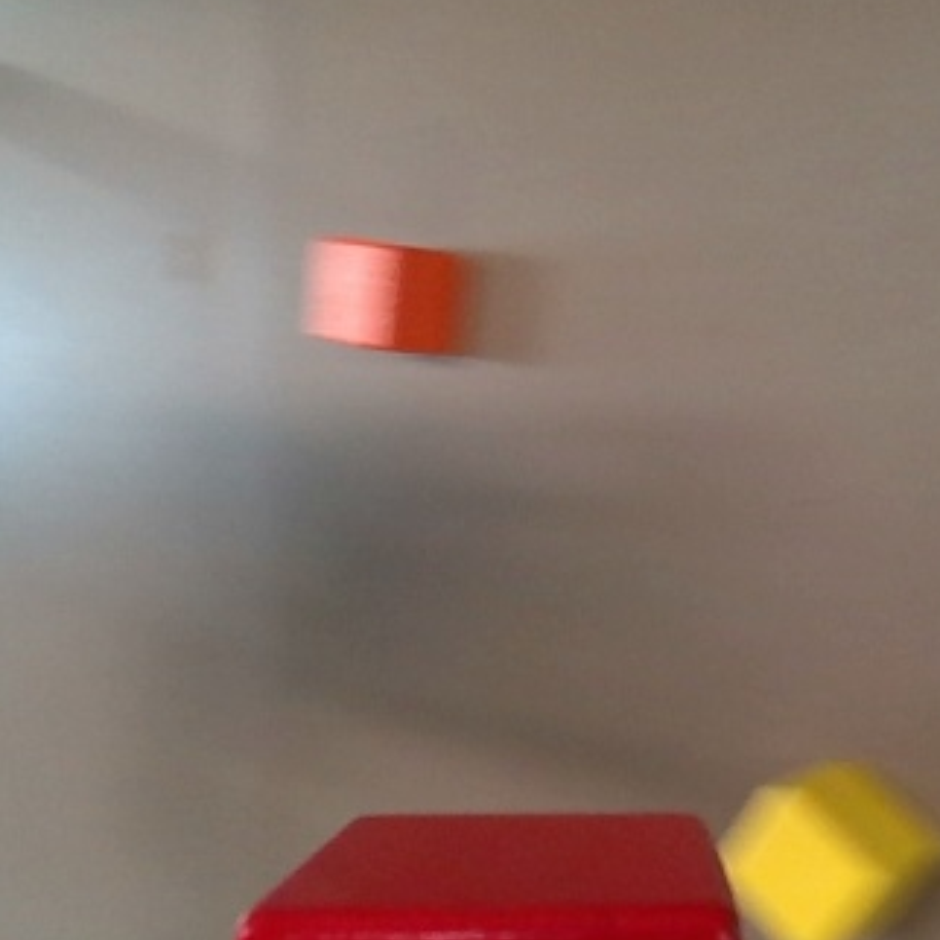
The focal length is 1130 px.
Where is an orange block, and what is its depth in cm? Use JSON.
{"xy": [380, 296], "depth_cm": 52.9}
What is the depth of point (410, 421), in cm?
60.1
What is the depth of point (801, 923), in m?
0.405
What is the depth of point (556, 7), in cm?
50.0
